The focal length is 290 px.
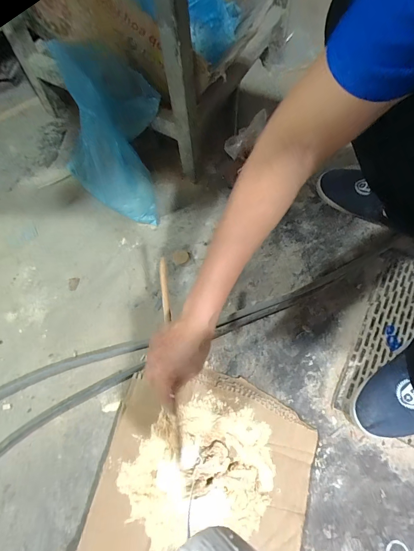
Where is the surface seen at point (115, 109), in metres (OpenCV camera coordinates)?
(-0.143, -0.260, 0.455)

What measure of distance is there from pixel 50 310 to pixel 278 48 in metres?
0.754

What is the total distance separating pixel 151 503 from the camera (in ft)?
1.328

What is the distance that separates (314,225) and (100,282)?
1.379 ft

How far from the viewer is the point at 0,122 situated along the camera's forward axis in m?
0.624

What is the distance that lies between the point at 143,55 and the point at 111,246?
0.310 m

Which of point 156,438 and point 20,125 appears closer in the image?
point 156,438

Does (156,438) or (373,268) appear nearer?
(156,438)

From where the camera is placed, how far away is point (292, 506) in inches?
16.07

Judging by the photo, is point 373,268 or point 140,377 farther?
point 373,268

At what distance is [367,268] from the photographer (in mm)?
519

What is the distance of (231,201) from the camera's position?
32.4 centimetres

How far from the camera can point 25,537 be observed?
40.8 cm

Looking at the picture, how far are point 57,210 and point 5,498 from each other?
48.1 centimetres

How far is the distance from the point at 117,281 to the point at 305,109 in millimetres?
405

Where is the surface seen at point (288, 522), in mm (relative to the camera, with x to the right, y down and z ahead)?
(113, 342, 400)

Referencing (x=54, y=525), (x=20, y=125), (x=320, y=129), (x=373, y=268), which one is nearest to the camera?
(x=320, y=129)

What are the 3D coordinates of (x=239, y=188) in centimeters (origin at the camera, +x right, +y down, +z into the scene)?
(3.5, -9.3, 31.1)

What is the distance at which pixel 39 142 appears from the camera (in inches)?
24.00

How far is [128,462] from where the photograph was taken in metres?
0.420

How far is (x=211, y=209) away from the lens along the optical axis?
22.78 inches

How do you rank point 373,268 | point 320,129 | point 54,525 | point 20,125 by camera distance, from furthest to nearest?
1. point 20,125
2. point 373,268
3. point 54,525
4. point 320,129

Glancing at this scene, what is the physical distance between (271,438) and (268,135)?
414 millimetres
